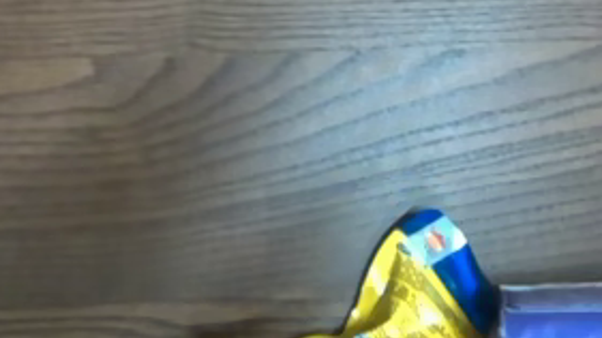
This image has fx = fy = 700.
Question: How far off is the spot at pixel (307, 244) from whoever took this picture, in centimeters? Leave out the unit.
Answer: 35.2

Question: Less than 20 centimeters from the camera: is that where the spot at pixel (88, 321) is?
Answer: no

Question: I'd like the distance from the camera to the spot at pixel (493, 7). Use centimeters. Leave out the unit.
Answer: 35.4

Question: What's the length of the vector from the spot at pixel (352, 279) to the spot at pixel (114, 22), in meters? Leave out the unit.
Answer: 0.176

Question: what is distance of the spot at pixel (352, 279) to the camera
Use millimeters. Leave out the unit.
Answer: 353

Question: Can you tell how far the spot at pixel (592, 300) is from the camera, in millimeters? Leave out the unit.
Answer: 306

